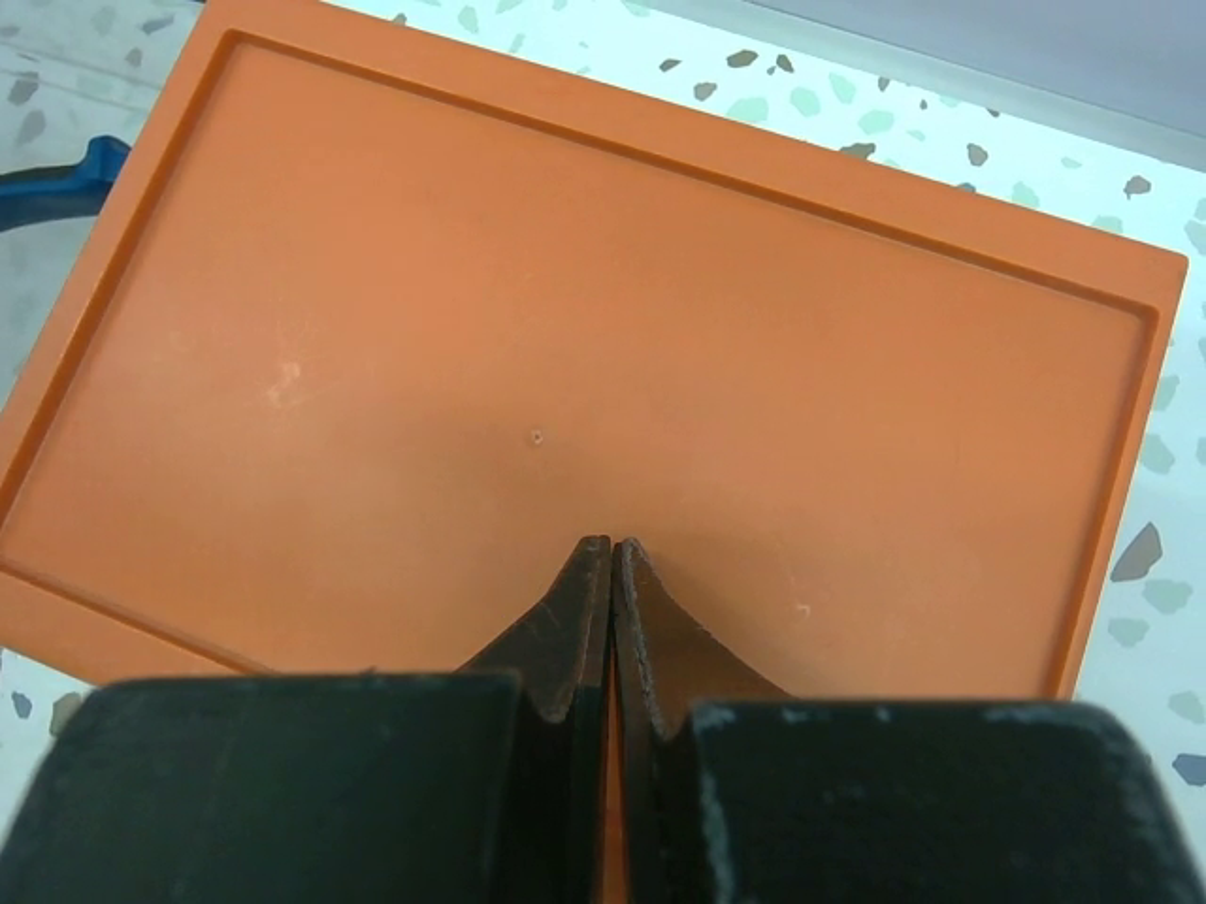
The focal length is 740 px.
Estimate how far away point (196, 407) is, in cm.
16.3
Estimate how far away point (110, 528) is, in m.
0.16
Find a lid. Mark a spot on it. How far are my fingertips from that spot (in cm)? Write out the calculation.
Where the fingertips would meet: pixel (611, 553), depth: about 14.9 cm
Lid: pixel (421, 311), depth: about 16.4 cm
Ahead = object depth - fingertip depth = 16.4 - 14.9 = 1.5 cm
Right of the fingertips: about -4.2 cm
Down from the fingertips: about -5.1 cm
Distance = sqrt(ahead^2 + right^2 + down^2) = sqrt(1.5^2 + (-4.2)^2 + (-5.1)^2) = 6.8 cm
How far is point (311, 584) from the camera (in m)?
0.15
